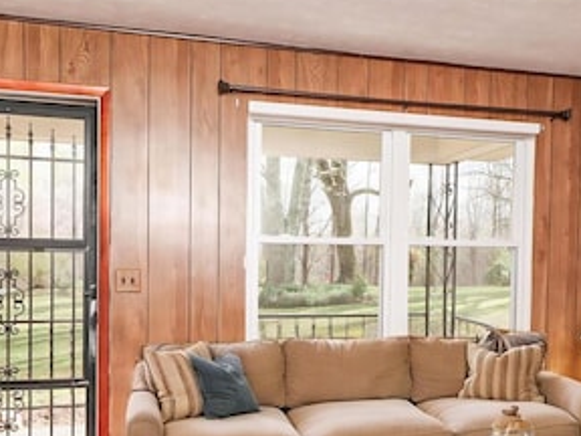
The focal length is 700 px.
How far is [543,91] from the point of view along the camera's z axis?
15.5 ft

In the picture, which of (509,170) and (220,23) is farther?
(509,170)

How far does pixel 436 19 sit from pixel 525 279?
6.30 feet

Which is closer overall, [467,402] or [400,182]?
[467,402]

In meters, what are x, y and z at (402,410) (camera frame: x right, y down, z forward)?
(0.60, 1.03, 3.62)

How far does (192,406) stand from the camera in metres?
3.47

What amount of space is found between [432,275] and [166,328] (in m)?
1.80

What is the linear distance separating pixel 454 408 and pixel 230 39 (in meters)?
2.48

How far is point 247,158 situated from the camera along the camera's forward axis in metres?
4.29

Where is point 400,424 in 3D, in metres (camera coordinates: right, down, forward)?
(0.55, 1.03, 3.39)

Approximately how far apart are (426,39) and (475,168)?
1.09 meters

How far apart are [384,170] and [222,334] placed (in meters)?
1.48

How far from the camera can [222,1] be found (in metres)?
3.59

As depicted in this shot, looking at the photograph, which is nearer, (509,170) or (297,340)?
(297,340)

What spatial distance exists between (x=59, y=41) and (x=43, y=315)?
1548 millimetres

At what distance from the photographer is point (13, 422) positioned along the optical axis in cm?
413

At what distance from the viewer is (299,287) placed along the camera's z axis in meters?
4.48

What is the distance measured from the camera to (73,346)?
13.7ft

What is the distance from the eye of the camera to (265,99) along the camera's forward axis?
4.31 metres

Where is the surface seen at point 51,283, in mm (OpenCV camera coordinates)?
(-1376, 389, 4150)

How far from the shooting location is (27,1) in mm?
3722
